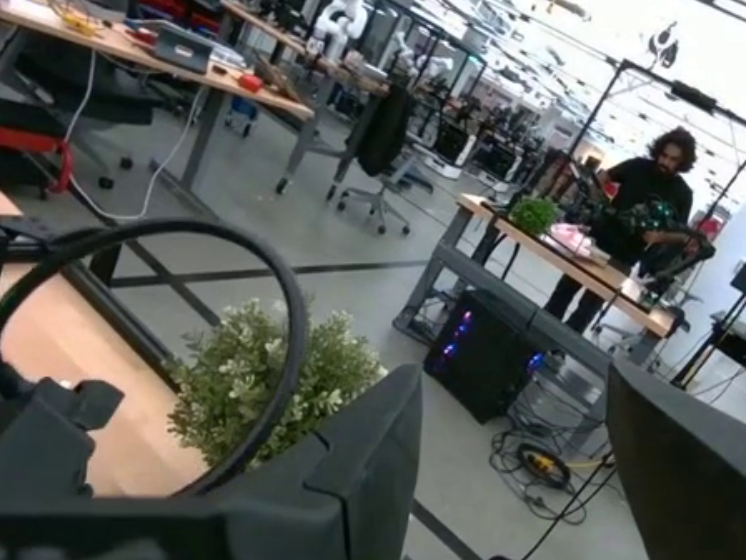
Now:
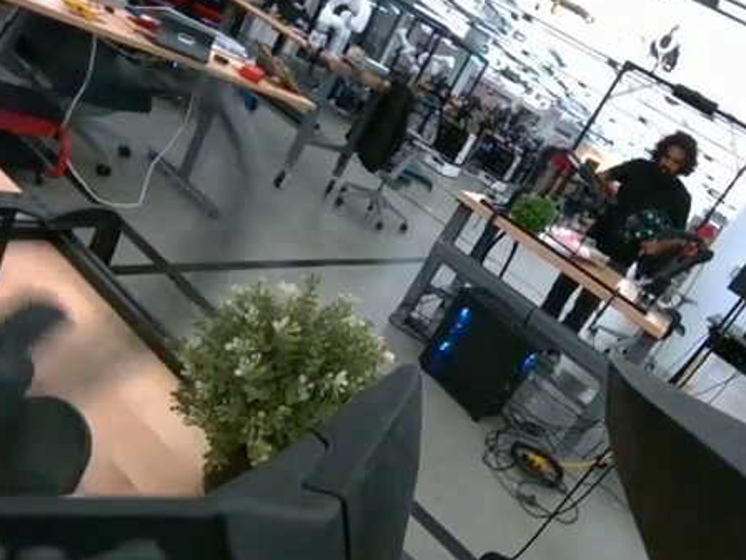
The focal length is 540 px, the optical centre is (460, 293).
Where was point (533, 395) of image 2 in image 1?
[538, 396]
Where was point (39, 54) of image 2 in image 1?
[39, 70]
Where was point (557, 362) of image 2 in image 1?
[561, 362]
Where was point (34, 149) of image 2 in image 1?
[36, 164]
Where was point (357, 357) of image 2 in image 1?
[351, 374]
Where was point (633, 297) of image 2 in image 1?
[636, 296]
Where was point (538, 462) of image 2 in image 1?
[545, 463]
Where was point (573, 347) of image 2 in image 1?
[577, 347]
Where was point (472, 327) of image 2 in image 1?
[475, 329]
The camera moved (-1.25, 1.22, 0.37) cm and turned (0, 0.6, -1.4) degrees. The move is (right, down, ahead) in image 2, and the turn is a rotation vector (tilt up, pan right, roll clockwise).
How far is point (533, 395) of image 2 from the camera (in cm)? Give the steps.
Same point in image 1: (538, 396)
Lens distortion: small
Corrected for the turn = (538, 396) rotated by (0, -0.6, 1.4) degrees = (530, 398)
Parallax in x = 530 - 533 = -3 px, too small to triangulate
Estimated depth ≈ 277.2 cm
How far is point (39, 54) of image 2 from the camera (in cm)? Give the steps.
Same point in image 1: (39, 70)
Lens distortion: small
Corrected for the turn = (39, 70) rotated by (0, -0.6, 1.4) degrees = (35, 58)
Parallax in x = 35 - 39 = -4 px, too small to triangulate
Estimated depth ≈ 221.3 cm
